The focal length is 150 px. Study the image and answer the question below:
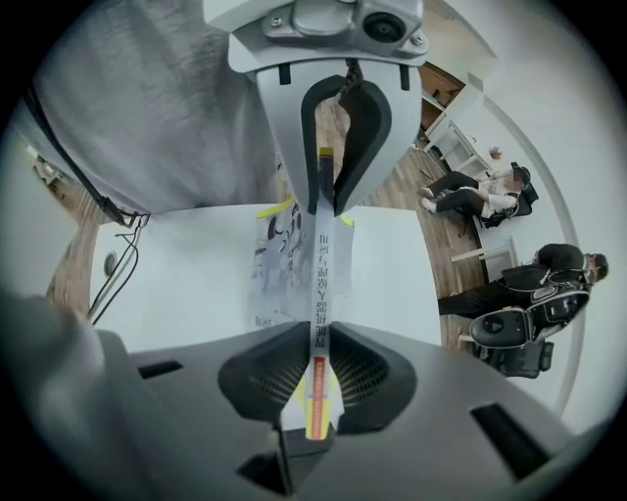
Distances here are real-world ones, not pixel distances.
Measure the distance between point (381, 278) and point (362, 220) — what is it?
0.134m

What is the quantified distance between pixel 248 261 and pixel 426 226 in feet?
5.863

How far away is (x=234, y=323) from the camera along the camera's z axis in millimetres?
210

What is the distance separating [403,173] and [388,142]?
2.019 meters

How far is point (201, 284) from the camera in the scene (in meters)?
0.213

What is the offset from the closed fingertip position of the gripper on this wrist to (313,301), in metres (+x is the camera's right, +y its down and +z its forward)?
(0.002, -0.014, 0.002)

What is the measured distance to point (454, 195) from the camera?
51.57 inches

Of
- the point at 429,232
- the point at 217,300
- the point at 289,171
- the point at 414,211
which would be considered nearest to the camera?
the point at 289,171

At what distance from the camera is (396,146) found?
0.083 metres

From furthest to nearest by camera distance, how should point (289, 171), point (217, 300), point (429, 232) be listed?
1. point (429, 232)
2. point (217, 300)
3. point (289, 171)

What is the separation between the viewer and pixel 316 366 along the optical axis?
9.7 cm

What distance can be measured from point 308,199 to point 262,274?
173mm

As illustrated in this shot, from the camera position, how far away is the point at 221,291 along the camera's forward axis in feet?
0.720

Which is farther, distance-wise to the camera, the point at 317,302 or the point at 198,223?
the point at 198,223

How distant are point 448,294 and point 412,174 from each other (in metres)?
1.536

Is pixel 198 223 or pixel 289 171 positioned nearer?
pixel 289 171

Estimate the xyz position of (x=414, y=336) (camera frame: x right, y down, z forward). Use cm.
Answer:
(21.4, 19.5, 27.3)

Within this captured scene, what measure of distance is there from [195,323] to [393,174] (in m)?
2.013

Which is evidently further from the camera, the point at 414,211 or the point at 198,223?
the point at 414,211

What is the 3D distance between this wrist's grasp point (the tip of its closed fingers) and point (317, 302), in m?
0.014

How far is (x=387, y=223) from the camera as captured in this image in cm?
33.9

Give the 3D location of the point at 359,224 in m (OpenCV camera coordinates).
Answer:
(0.085, -0.057, 0.318)

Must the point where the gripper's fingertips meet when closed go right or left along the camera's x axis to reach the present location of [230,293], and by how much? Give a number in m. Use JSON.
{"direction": "left", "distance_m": 0.146}

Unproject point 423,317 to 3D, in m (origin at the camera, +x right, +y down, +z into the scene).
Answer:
(0.245, 0.160, 0.290)

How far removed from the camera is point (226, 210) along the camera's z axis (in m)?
0.260

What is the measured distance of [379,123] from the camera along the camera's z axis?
0.251 ft

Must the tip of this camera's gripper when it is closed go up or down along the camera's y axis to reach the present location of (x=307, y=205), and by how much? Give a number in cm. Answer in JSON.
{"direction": "up", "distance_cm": 9.1}
